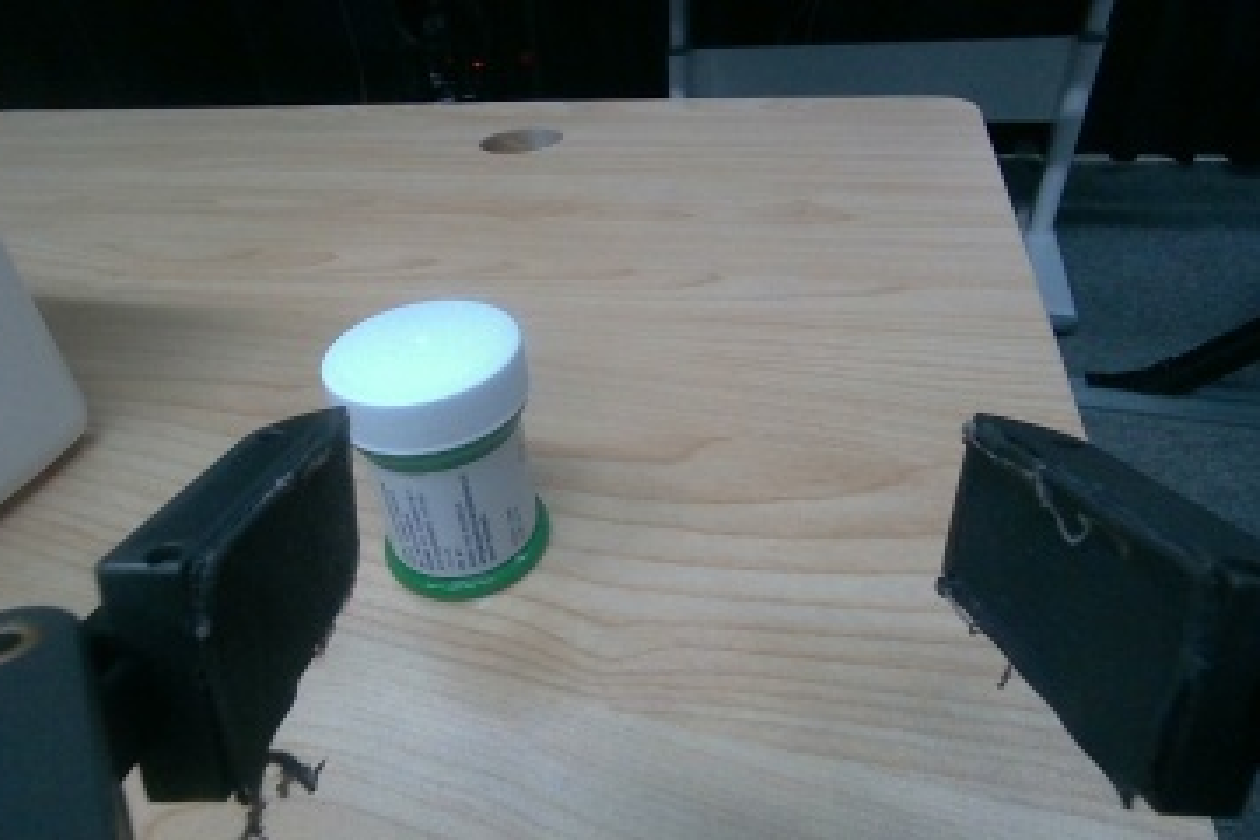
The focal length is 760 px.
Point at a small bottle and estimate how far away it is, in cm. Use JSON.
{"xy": [425, 365], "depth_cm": 14.8}
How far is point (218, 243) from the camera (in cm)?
35.7
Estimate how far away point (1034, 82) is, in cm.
126.9
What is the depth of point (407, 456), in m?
0.14
